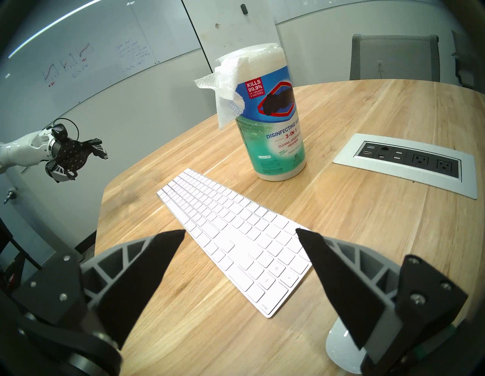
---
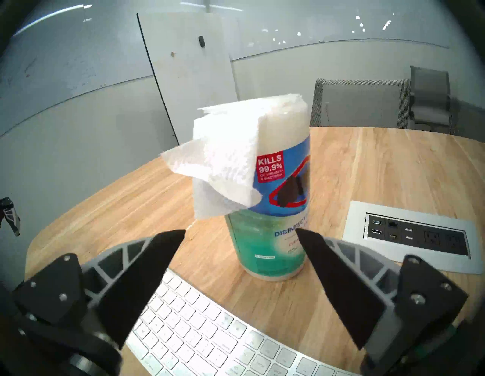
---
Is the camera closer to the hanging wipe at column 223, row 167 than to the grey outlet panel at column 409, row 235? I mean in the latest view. Yes
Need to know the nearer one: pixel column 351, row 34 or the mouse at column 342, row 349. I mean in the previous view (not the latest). The mouse at column 342, row 349, by the look of it.
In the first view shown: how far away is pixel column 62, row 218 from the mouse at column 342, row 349 Somewhere around 92.9 inches.
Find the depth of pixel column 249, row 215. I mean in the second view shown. It's 7.0 inches away.
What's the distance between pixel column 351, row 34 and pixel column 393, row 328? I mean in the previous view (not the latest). Roughly 104.8 inches.
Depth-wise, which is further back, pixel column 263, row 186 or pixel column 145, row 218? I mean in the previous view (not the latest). Pixel column 145, row 218 is further away.
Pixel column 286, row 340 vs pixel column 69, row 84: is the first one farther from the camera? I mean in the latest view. No
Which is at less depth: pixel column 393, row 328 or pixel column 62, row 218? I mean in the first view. That's pixel column 393, row 328.
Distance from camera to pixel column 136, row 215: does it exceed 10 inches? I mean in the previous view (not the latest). Yes
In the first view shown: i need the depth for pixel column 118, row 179 28.2 inches or so.
